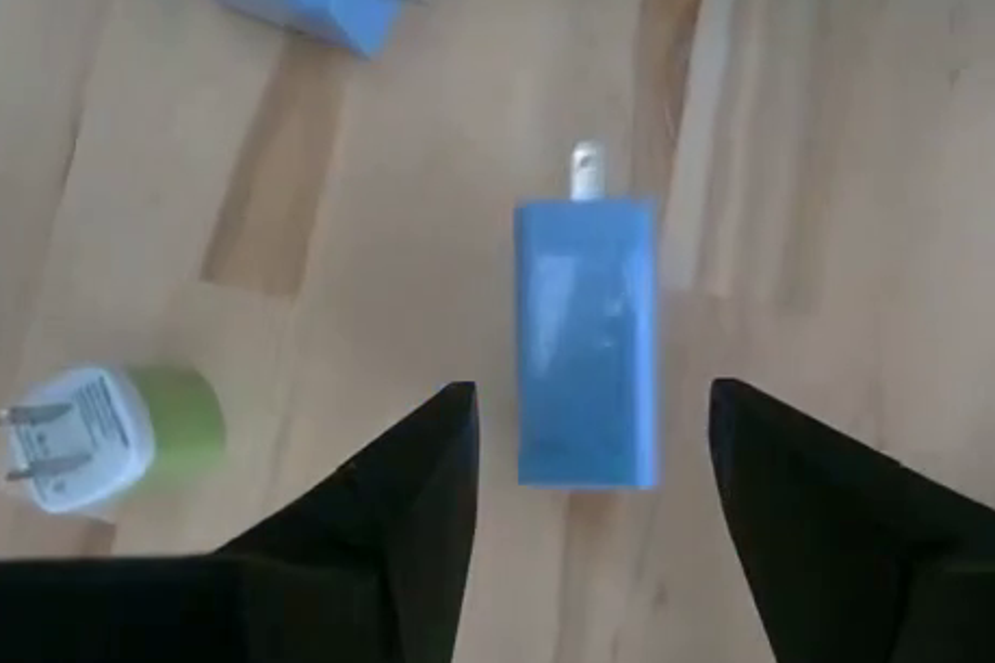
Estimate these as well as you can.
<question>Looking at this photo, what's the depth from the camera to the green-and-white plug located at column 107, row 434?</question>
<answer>15.8cm</answer>
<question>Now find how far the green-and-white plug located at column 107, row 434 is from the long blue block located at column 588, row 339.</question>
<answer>11.3cm</answer>
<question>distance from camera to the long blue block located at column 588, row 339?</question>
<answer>13.3cm</answer>
